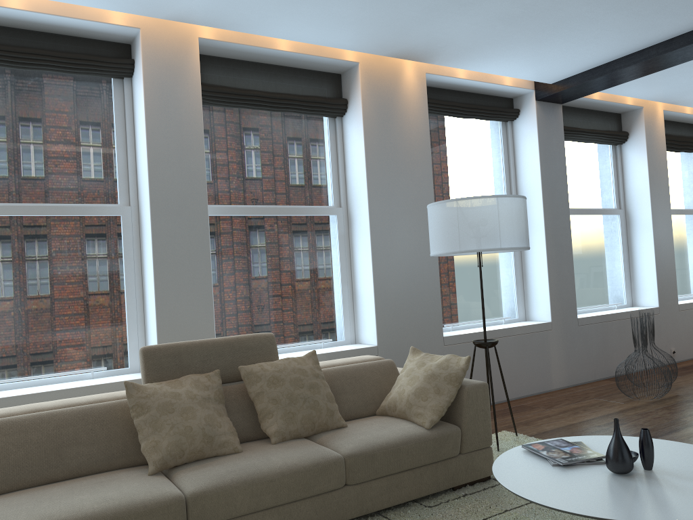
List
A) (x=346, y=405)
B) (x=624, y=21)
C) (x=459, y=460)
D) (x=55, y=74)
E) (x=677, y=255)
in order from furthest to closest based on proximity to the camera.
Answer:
1. (x=677, y=255)
2. (x=624, y=21)
3. (x=55, y=74)
4. (x=346, y=405)
5. (x=459, y=460)

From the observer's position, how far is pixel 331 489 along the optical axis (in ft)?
9.59

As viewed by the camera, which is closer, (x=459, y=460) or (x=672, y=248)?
(x=459, y=460)

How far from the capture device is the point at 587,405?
206 inches

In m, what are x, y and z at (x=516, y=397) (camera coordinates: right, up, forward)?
(1.59, -1.29, 5.64)

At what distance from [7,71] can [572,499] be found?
13.4ft

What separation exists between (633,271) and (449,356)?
4.57 meters

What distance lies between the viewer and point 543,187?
6006 millimetres

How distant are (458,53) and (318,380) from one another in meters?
2.95

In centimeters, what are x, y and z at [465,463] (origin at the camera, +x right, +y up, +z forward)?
(67, -114, 337)

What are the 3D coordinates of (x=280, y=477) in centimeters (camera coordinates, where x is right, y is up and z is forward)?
(-31, -101, 278)

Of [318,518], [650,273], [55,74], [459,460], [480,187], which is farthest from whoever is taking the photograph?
[650,273]

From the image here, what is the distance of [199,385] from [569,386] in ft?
13.9

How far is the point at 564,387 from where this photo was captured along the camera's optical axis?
19.7 ft

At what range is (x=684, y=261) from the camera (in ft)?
25.7

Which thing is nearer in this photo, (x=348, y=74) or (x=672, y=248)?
(x=348, y=74)

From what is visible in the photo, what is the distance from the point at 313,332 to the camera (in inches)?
195

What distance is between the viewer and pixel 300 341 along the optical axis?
4.88m

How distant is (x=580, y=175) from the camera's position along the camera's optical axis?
689 centimetres

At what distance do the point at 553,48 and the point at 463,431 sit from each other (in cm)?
324

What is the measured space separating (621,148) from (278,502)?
20.5 feet

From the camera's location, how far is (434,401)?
11.1 ft

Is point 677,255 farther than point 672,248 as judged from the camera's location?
Yes
